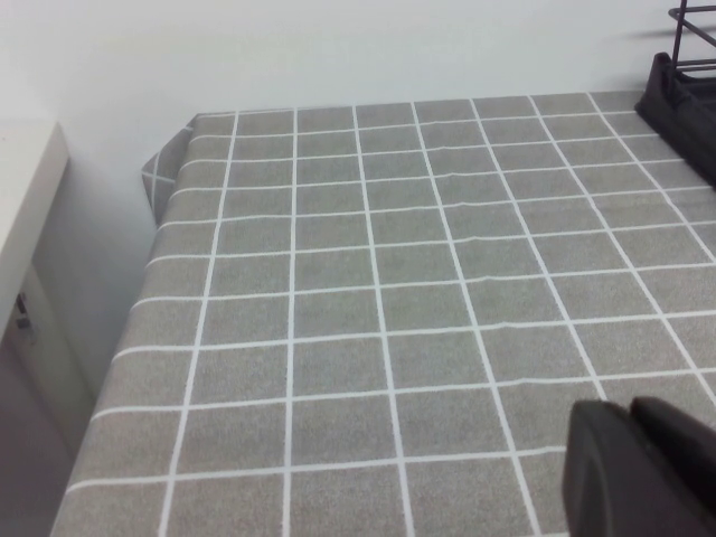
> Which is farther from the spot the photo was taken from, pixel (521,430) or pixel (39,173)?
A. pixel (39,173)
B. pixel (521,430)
A
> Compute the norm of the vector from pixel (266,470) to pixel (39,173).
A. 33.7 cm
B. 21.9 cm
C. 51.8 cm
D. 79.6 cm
A
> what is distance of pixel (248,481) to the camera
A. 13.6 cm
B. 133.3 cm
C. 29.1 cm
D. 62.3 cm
C
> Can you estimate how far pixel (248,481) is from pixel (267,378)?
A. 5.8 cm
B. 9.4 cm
A
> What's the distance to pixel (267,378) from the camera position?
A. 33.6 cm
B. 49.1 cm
A
